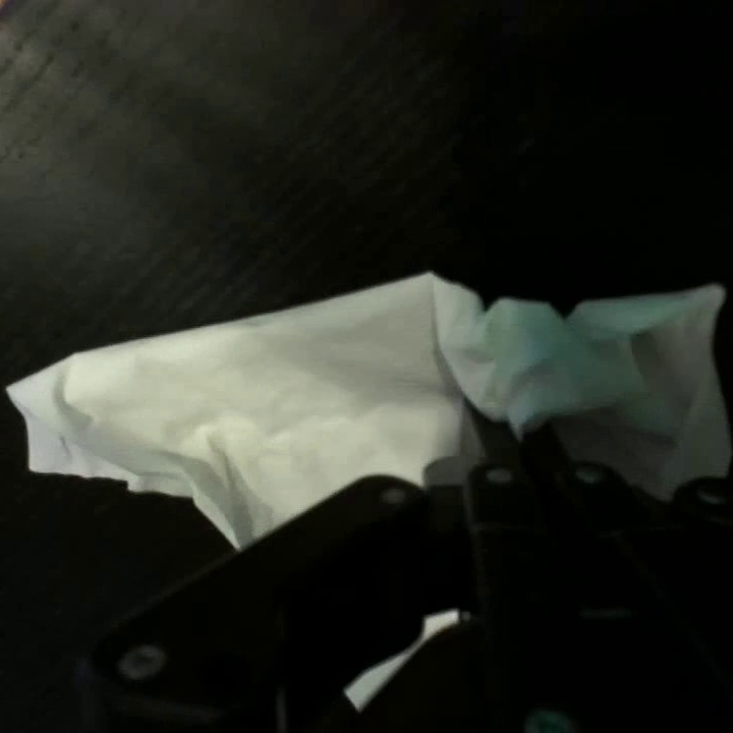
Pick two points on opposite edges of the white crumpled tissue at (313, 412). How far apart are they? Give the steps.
Actual size ≈ 16.6 cm
Endpoints: (29, 446), (713, 366)
Size in pixels = √((713 − 29)² + (446 − 366)²) = 689 px
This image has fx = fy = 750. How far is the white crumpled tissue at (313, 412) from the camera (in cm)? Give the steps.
Distance = focal length × actual size ÷ size in pixels = 750 × 16.6 ÷ 689 = 18.1 cm
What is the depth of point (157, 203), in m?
0.17
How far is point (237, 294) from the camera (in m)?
0.18
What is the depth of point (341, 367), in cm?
17.4
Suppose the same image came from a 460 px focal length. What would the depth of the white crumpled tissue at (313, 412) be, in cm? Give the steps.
Distance = focal length × actual size ÷ size in pixels = 460 × 16.6 ÷ 689 = 11.1 cm
